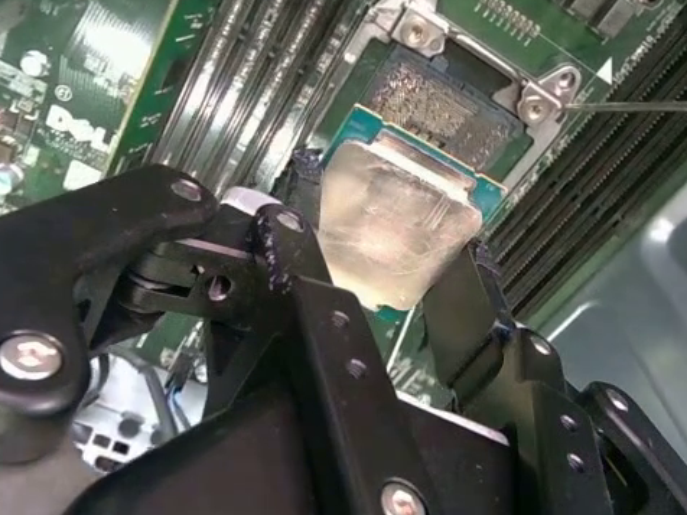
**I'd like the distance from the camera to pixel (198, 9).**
15.6 cm

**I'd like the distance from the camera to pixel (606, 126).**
19.0 cm

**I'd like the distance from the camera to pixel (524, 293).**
22.9 cm

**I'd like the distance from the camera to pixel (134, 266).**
9.8 cm

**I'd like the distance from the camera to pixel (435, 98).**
18.3 cm

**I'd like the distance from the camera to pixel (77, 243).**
7.9 cm

